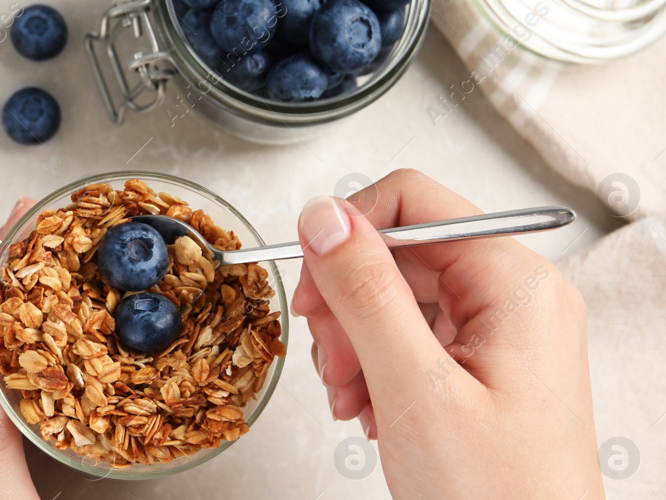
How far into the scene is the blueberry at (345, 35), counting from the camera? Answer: 324 millimeters
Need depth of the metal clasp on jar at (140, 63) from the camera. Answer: 352 millimeters
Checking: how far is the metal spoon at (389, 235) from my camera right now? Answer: 297 millimeters
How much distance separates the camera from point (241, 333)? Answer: 304 millimeters
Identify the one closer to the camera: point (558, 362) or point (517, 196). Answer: point (558, 362)
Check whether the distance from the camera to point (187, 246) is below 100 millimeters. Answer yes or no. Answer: no
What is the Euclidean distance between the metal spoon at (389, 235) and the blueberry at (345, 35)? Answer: 70 millimeters
